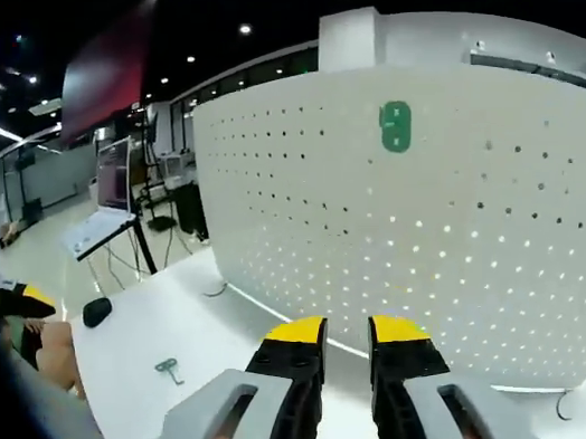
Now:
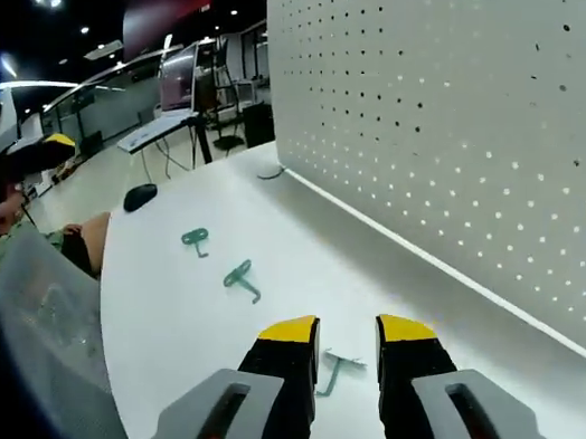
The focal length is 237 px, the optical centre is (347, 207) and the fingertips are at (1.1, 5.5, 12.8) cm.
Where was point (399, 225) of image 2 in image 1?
[342, 320]
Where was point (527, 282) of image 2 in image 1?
[466, 352]
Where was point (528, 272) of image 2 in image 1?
[465, 346]
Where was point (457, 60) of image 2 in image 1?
[382, 192]
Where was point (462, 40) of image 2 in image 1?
[386, 179]
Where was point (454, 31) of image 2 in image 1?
[378, 171]
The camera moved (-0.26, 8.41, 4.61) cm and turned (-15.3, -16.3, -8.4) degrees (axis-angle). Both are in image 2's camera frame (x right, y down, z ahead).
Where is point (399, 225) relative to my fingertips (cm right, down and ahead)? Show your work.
Match in image 1: (342, 320)
Lens distortion: too large to triangulate
Estimated depth ~ 29.5 cm
Right of the camera ~ 6.7 cm
Down from the camera ~ 2.2 cm
From the fingertips = (right, down, depth) - fingertips = (6.7, 2.2, 29.5) - (1.1, 5.5, 12.8) = (5.6, -3.3, 16.7) cm
Would the fingertips close on that exact spot? no
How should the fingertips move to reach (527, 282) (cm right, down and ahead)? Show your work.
Match in image 1: (466, 352)
Lens distortion: too large to triangulate
Estimated depth ~ 18.1 cm
Right of the camera ~ 18.4 cm
Down from the camera ~ 7.6 cm
From the fingertips = (right, down, depth) - fingertips = (18.4, 7.6, 18.1) - (1.1, 5.5, 12.8) = (17.3, 2.1, 5.3) cm
Would the fingertips close on that exact spot? no
